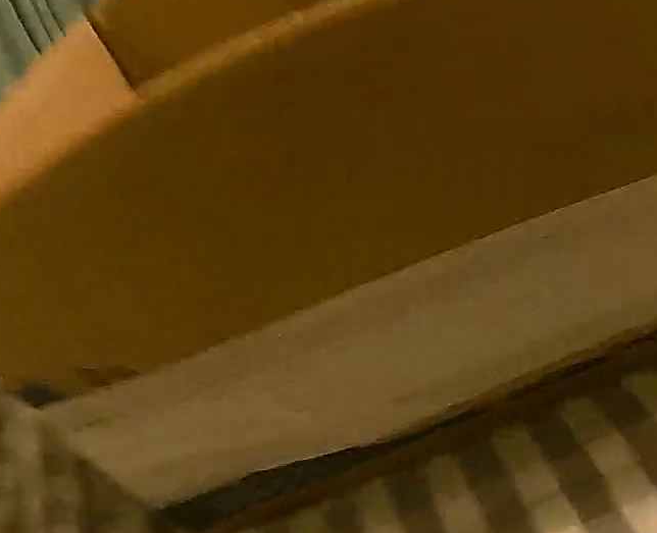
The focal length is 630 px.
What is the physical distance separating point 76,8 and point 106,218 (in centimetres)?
222.4

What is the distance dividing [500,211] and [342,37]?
41 mm

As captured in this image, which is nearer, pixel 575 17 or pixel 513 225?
pixel 575 17

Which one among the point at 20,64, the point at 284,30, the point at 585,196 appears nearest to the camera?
the point at 284,30

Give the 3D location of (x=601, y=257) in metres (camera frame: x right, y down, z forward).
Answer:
(0.051, -0.003, 0.112)

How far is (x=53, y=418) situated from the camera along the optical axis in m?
0.115

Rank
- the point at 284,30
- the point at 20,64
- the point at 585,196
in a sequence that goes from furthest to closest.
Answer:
the point at 20,64 > the point at 585,196 > the point at 284,30

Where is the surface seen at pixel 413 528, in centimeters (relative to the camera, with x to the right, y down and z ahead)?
(1.8, 5.9, 13.1)

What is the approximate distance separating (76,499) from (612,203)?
0.522 ft

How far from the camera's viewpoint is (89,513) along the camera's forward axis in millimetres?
162

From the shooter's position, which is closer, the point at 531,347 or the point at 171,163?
the point at 171,163

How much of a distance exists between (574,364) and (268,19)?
0.192 metres

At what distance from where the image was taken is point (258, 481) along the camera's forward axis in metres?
0.138

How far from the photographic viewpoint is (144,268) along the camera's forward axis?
0.322 feet

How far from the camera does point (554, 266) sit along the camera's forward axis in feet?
0.366

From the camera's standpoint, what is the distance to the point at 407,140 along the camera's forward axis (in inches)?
3.66

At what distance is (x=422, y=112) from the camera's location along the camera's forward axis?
0.298ft

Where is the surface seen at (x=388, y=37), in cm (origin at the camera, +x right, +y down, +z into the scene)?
(0.7, -3.2, 8.4)

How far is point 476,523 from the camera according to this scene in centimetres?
12.5

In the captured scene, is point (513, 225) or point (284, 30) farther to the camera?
point (513, 225)

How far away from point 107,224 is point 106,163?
10mm

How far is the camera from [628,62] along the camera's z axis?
3.49 inches
